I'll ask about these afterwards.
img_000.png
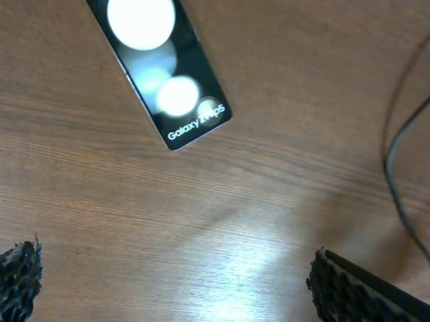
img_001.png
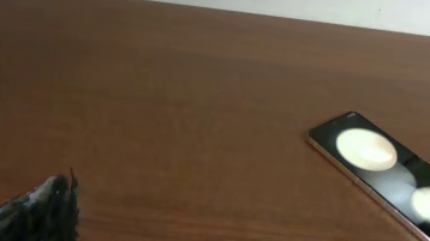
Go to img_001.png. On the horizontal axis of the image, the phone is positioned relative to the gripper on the right.
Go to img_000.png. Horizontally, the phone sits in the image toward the left.
